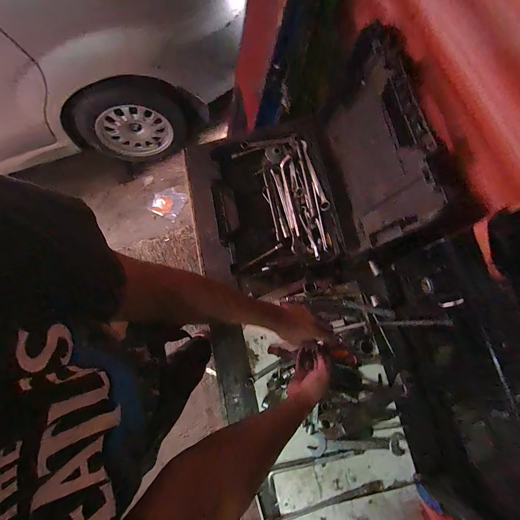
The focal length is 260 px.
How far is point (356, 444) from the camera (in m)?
0.688
